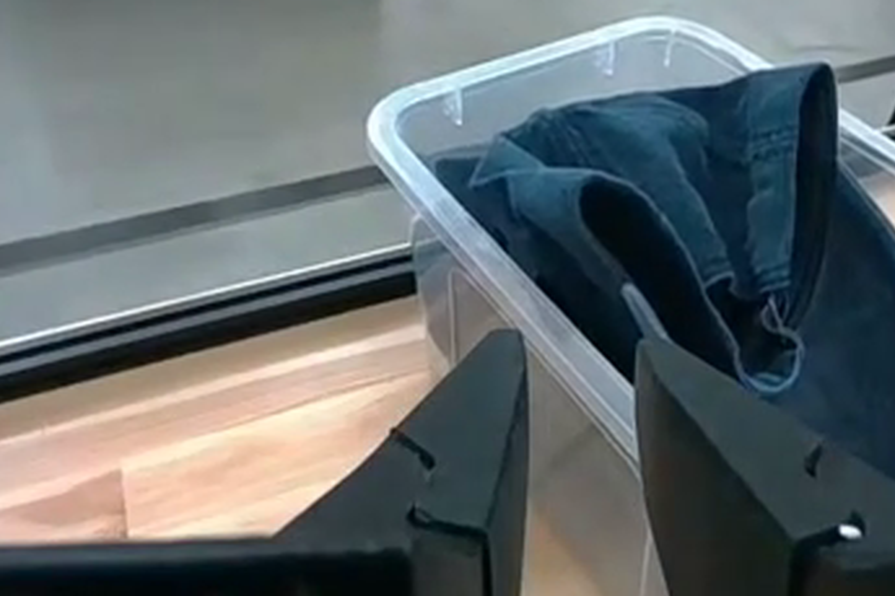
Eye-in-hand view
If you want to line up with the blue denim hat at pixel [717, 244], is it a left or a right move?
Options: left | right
right
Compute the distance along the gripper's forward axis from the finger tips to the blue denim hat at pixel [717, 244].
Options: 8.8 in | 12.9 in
8.8 in
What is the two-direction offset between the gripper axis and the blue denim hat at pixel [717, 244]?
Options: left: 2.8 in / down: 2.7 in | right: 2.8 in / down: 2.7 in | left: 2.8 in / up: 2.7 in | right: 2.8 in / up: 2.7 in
right: 2.8 in / down: 2.7 in
